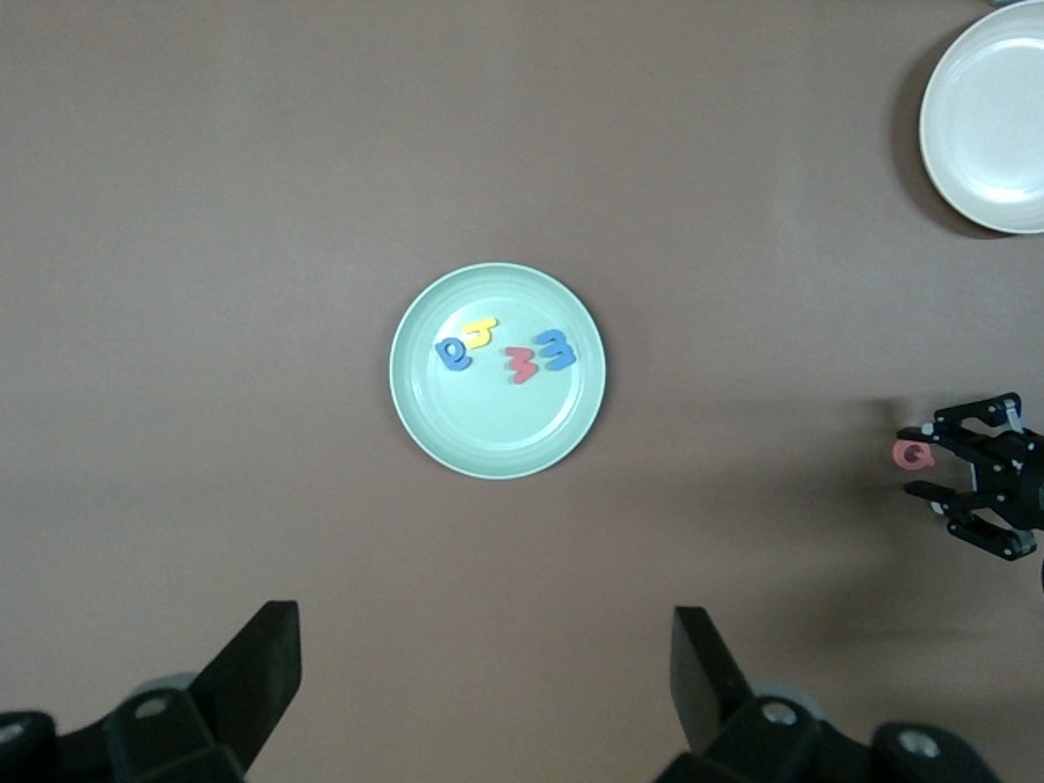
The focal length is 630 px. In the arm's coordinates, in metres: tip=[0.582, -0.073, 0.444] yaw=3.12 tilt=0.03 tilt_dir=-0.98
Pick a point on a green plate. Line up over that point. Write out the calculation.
Green plate: pixel (498, 354)
Where the gripper would land: (526, 435)
Gap right in the picture: about -0.025 m
Gap up in the picture: about 0.077 m
Picture right, in the arm's axes = (cos(yaw), sin(yaw)) = (cos(3.12), sin(3.12)) = (-1.000, 0.022)
Picture up, in the arm's axes = (-sin(yaw), cos(yaw)) = (-0.022, -1.000)
Move = gap right * picture right + gap up * picture up = -0.025 * (-1.000, 0.022) + 0.077 * (-0.022, -1.000) = (0.023, -0.078) m
Target = tip + move = (0.582, -0.073) + (0.023, -0.078) = (0.605, -0.151) m
Distance to move = sqrt(0.023^2 + (-0.078)^2) = 0.081 m
Lined up before the move (within 0.02 m)? 0.081 >= 0.02, so no
